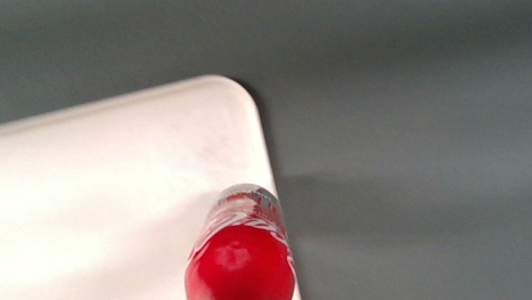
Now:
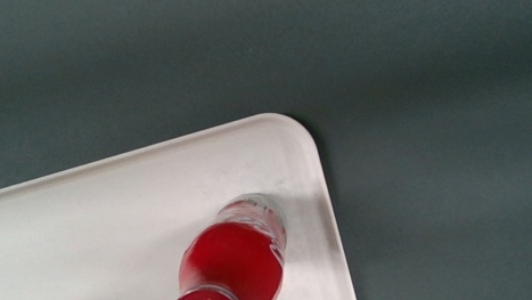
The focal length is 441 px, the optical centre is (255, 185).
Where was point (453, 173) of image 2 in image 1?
[378, 139]
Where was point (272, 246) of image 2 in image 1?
moved
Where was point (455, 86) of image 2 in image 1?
[383, 61]
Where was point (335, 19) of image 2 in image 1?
out of view
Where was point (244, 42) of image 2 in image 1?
[197, 10]
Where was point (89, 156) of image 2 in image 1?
[55, 107]
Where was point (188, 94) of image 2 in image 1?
[145, 55]
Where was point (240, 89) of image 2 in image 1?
[192, 53]
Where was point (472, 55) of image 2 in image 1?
[400, 34]
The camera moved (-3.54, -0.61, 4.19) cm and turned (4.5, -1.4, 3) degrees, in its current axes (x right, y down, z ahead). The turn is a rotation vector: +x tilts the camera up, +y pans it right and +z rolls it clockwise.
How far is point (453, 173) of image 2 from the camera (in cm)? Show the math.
Match in image 1: (378, 139)
Lens distortion: small
With the camera's turn undone = (378, 139) rotated by (-4.5, 1.4, -3) degrees = (387, 167)
Disparity in x = 387 - 453 = -66 px
Pixels from centre = 387 - 255 = 132 px
Depth = (focal length * move right - pixels from centre * move ahead) / disparity = (441 * (-3.54) - 132 * 4.19) / (-66) = (-1561.14 - 553.08) / (-66) = -2114.22 / (-66) = 32.0 cm
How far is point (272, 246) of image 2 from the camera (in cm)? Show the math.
Match in image 1: it moved, so can't triangulate
Depth by eye ≈ 21.5 cm
